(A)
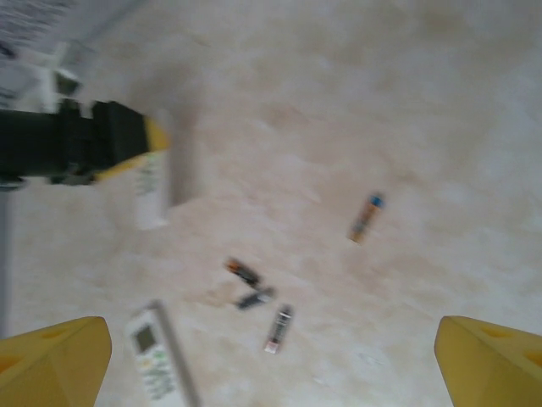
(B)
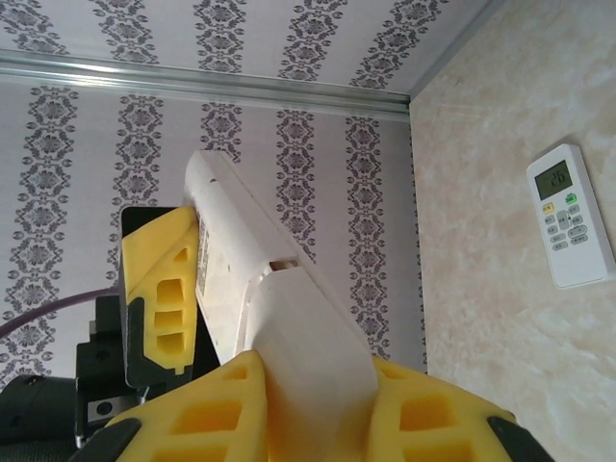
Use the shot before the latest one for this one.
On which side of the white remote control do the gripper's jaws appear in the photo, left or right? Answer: Right
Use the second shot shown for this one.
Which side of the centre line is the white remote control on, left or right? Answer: Right
